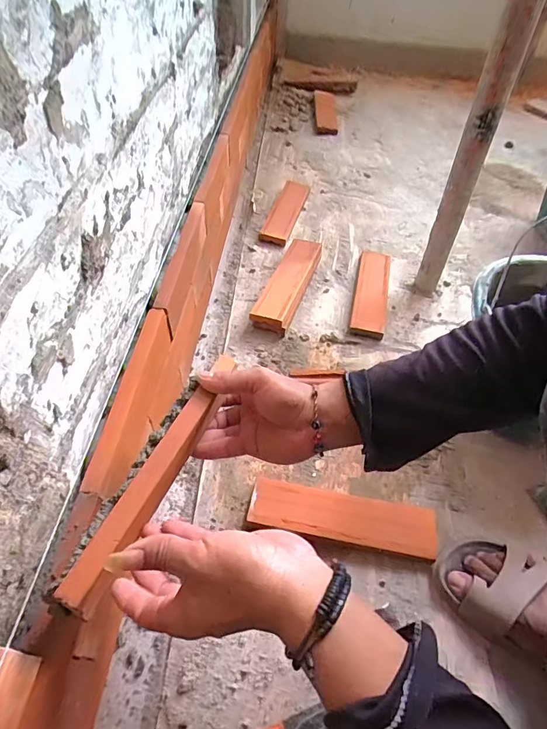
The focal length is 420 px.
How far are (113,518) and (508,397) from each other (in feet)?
1.036

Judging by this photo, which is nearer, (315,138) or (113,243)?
(113,243)

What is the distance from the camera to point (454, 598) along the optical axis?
0.475m

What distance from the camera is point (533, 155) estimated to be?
1.175m

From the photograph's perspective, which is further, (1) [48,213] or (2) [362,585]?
(2) [362,585]

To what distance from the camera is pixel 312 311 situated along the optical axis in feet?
2.490

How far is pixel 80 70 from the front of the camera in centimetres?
32.0

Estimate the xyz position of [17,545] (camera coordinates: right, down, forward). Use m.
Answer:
(-0.176, 0.125, 0.292)

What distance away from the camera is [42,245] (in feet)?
0.978

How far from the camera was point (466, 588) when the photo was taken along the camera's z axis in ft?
1.550

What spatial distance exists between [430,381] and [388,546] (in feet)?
0.851

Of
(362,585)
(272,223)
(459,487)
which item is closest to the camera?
(362,585)

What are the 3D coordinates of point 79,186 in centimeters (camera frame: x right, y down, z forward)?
(-15.4, -14.2, 33.7)

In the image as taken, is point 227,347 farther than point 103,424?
Yes

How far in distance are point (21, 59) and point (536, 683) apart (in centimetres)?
70.2

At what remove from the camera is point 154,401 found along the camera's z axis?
50.7 cm

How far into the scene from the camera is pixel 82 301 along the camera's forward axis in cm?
36.2

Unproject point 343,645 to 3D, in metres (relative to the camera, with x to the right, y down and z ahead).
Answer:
(0.040, 0.158, 0.238)

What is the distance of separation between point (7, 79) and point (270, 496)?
461mm

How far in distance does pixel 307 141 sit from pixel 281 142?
2.59 inches

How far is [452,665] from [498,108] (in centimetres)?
69.2

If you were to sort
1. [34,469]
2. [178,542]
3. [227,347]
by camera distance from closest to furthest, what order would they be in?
[178,542] → [34,469] → [227,347]

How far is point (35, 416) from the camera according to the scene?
0.308 meters
